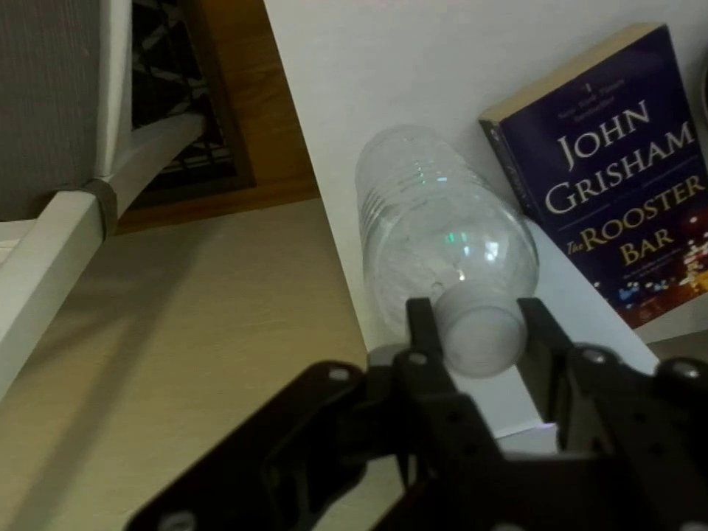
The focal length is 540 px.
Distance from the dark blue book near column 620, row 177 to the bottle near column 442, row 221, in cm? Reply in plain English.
In the real scene, the bottle near column 442, row 221 and the dark blue book near column 620, row 177 are separated by 19.6 centimetres, point to point.
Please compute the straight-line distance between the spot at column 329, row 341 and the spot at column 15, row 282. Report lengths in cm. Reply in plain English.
The distance separating the spot at column 329, row 341 and the spot at column 15, row 282 is roughly 30.0 centimetres.
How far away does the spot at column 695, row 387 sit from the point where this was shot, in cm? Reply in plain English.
Relative to the camera, the spot at column 695, row 387 sits at a depth of 11.0 centimetres.
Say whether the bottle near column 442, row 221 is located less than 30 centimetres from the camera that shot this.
Yes.
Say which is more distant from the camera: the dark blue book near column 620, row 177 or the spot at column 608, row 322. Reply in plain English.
Given the dark blue book near column 620, row 177 and the spot at column 608, row 322, the farther one from the lens is the dark blue book near column 620, row 177.
